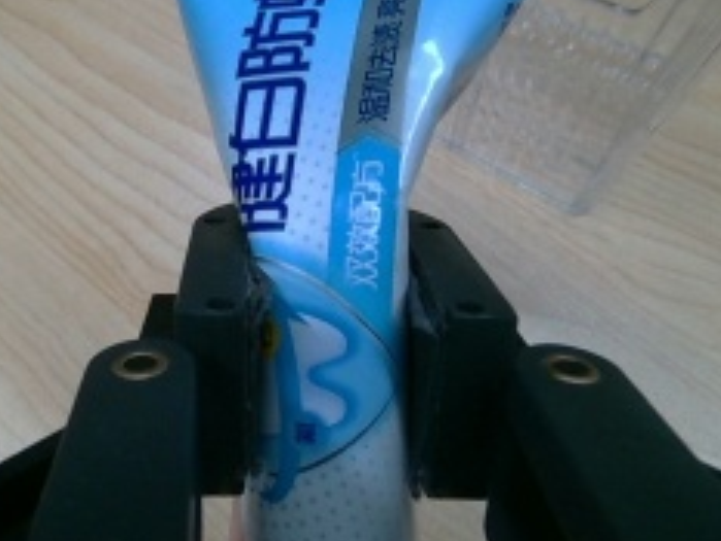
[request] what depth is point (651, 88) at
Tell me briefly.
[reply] Measured from the camera, point (651, 88) is 17.4 cm away.
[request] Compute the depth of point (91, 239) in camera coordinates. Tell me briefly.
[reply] From the lens, point (91, 239) is about 22.0 cm away.
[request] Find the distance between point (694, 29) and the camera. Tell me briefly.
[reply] In camera coordinates, point (694, 29) has a depth of 15.4 cm.
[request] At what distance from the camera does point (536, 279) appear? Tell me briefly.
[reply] The camera is separated from point (536, 279) by 22.4 cm.
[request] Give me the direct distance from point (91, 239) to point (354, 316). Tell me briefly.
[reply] The distance separating point (91, 239) and point (354, 316) is roughly 16.6 cm.
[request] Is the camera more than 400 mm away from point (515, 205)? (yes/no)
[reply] No.
